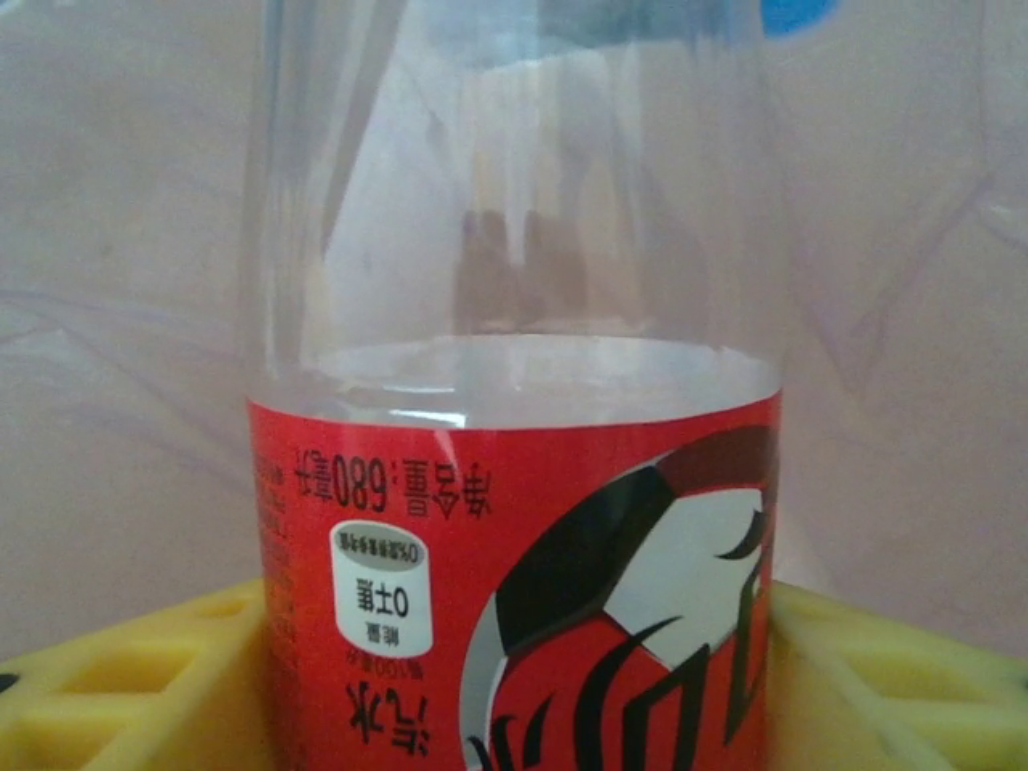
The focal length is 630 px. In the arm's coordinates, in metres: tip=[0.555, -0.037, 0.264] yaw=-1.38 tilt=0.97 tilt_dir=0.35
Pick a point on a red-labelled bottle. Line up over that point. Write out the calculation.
Red-labelled bottle: at (514, 562)
Spot straight below the gripper: (519, 611)
Gap right in the image ≈ 0.009 m
Gap up in the image ≈ -0.003 m
Image right, in the arm's axes = (cos(yaw), sin(yaw)) = (cos(-1.38), sin(-1.38)) = (0.190, -0.982)
Image up, in the arm's axes = (-sin(yaw), cos(yaw)) = (0.982, 0.190)
Move = gap right × image right + gap up × image up = 0.009 × (0.190, -0.982) + (-0.003) × (0.982, 0.190) = (-0.001, -0.009) m
Goal = tip + move = (0.555, -0.037) + (-0.001, -0.009) = (0.554, -0.046) m
Distance to move = √((-0.001)² + (-0.009)²) = 0.009 m
Lined up before the move (within 0.02 m)? 0.009 < 0.02, so yes
